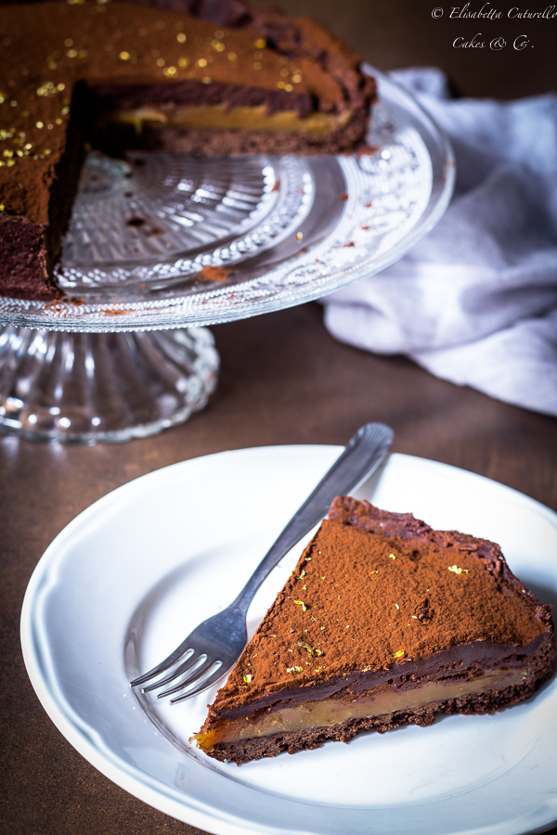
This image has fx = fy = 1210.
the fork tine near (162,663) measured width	0.3 cm
